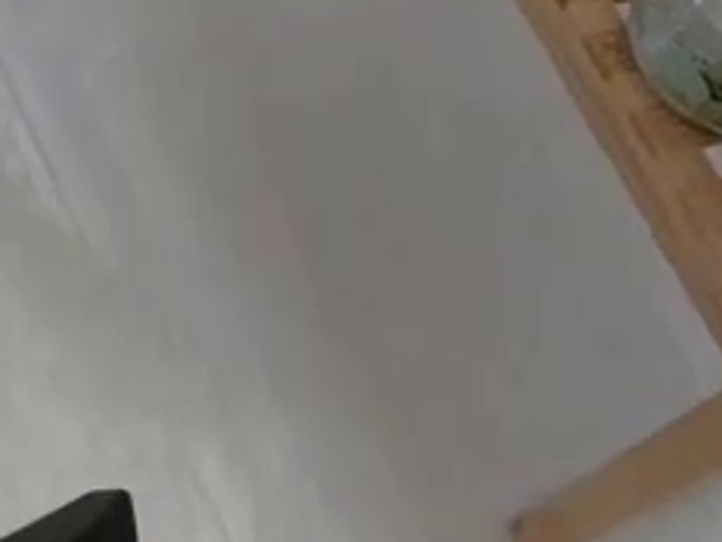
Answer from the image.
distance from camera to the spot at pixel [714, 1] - 263mm.
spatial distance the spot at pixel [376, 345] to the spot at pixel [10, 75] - 190mm.
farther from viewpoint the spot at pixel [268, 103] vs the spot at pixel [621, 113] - The spot at pixel [268, 103].
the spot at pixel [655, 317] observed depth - 479mm.
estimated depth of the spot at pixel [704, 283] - 279mm.
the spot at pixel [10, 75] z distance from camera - 438mm.
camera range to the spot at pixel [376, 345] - 426mm.
